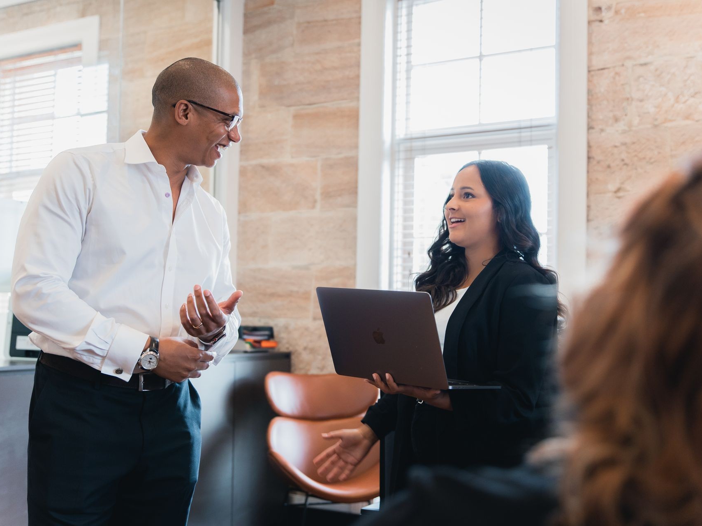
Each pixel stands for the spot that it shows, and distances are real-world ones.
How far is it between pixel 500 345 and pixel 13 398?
5.40 ft

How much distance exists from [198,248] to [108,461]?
646 millimetres

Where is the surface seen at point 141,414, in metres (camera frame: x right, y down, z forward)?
(-0.55, 0.40, 1.73)

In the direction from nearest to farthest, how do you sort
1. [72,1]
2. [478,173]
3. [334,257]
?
[478,173], [72,1], [334,257]

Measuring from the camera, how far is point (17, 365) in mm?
2329

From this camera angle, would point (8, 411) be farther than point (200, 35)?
No

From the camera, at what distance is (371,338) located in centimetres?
180

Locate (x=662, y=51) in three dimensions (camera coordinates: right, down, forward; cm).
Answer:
(142, -96, 301)

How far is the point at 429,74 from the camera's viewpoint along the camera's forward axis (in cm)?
367

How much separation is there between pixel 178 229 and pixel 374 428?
0.85 metres

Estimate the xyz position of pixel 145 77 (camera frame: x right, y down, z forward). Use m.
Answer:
(-1.08, -0.98, 3.51)

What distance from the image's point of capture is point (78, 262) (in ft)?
5.81

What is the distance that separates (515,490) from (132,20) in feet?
11.5

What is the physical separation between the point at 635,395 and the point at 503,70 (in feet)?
10.6

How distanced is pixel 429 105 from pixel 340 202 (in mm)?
730

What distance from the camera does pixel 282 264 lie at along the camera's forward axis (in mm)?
3831

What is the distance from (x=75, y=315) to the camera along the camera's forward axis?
64.7 inches

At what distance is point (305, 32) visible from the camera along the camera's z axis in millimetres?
3846

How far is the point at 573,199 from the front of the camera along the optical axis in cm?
313

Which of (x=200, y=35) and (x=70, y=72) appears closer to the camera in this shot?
(x=70, y=72)

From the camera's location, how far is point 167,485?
70.7 inches

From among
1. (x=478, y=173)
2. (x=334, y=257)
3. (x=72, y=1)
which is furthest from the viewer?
(x=334, y=257)

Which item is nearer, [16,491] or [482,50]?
[16,491]
